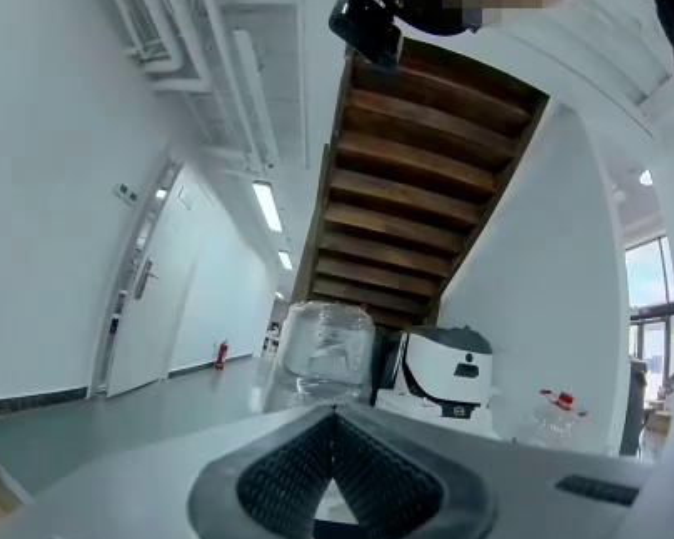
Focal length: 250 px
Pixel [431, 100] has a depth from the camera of 136cm.
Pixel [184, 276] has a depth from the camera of 229cm.
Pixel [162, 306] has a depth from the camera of 200cm.
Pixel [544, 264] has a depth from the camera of 117cm.
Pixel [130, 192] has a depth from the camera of 145cm.
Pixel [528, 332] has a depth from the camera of 117cm.
